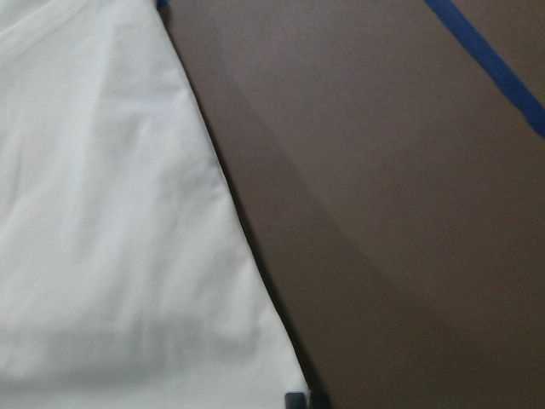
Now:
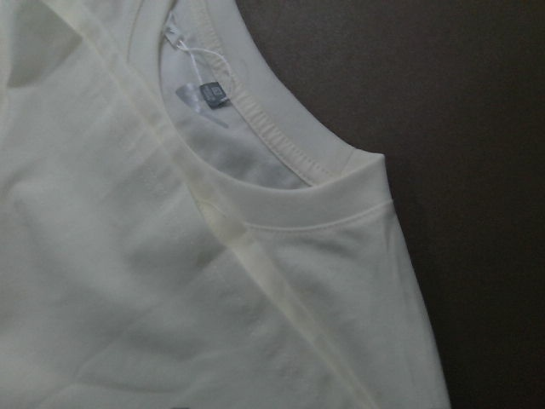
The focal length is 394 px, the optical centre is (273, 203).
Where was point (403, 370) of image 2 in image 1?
out of view
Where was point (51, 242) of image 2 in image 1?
out of view
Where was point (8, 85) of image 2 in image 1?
out of view
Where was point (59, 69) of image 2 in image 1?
out of view
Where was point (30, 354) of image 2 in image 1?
out of view
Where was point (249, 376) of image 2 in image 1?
out of view
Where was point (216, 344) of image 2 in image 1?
out of view
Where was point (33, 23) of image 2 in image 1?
out of view
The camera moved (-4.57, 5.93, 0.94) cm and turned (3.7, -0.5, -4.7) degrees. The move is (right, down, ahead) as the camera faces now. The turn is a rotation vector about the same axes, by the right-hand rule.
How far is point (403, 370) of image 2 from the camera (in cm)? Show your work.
Same point in image 1: out of view, so can't triangulate
Depth ~ 17.6 cm
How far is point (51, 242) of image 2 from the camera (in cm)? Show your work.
Same point in image 1: out of view, so can't triangulate
Depth ~ 22.4 cm
